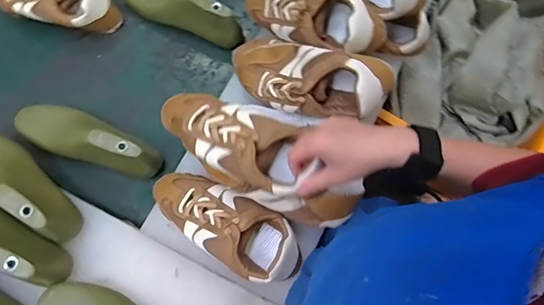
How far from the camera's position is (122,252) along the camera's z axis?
570mm

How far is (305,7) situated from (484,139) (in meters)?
0.434

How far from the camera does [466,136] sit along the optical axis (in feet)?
2.455

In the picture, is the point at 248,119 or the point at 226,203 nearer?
the point at 248,119

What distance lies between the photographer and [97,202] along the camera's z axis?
642mm

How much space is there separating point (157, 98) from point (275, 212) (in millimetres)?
319

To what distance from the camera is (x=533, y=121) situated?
29.69 inches

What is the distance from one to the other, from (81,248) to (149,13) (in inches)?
16.46

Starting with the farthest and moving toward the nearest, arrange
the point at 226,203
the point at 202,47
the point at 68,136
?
1. the point at 202,47
2. the point at 68,136
3. the point at 226,203

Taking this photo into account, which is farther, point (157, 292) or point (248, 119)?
point (157, 292)

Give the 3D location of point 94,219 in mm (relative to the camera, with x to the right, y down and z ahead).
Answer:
(-262, 99, 587)

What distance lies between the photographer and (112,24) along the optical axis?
73.9 centimetres

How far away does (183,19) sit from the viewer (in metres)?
0.687

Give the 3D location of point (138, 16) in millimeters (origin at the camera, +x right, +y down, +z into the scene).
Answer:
(-249, -256, 745)

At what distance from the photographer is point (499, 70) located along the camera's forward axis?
2.324 ft

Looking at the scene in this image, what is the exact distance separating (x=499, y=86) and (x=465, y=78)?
0.062m

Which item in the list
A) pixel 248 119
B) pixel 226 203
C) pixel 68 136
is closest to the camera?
pixel 248 119

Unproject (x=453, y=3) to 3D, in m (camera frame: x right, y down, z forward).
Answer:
(0.357, -0.293, 0.769)

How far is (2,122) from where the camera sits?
664 millimetres

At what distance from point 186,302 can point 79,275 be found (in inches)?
6.05

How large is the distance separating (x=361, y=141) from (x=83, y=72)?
53.5cm

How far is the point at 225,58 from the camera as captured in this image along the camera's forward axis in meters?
0.729
